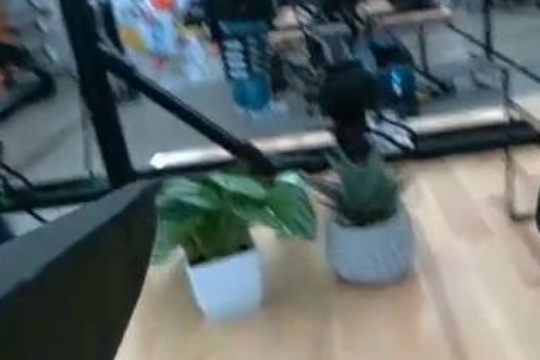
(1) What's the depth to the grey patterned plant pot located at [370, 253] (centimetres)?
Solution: 50.8 cm
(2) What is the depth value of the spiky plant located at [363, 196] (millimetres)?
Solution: 532 mm
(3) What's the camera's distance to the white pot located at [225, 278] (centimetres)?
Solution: 49.4 cm
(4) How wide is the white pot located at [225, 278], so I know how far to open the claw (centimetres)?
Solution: 6.4 cm
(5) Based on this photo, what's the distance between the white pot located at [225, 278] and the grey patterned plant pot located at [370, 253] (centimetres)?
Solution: 13.8 cm
